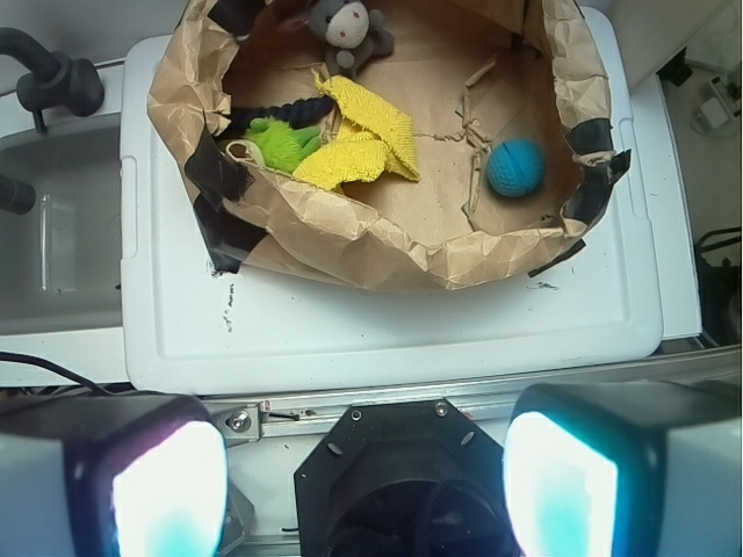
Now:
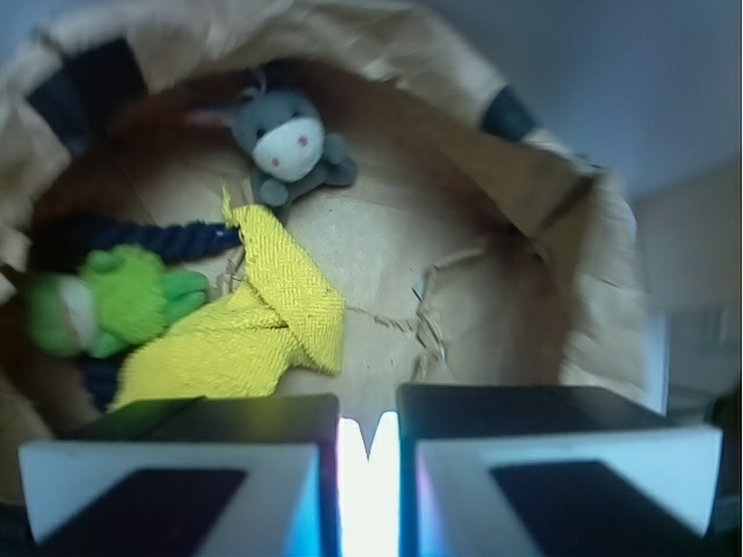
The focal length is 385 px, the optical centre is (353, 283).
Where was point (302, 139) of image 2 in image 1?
[355, 14]
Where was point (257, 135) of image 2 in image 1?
[326, 21]
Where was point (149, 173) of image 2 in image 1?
[257, 83]
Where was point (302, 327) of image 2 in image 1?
[388, 137]
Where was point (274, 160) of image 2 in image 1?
[341, 33]
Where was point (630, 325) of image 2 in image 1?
[583, 37]
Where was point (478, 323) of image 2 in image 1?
[509, 121]
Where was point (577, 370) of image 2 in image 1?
[562, 77]
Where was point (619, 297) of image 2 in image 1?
[569, 24]
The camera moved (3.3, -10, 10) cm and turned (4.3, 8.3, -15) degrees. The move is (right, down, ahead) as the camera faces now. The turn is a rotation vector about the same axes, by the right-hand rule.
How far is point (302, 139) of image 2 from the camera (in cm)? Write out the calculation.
Match in image 1: (355, 14)
Lens distortion: too large to triangulate
Depth ≈ 17.1 cm
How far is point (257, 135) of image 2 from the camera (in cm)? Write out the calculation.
Match in image 1: (326, 21)
Lens distortion: too large to triangulate
Depth ≈ 17.1 cm
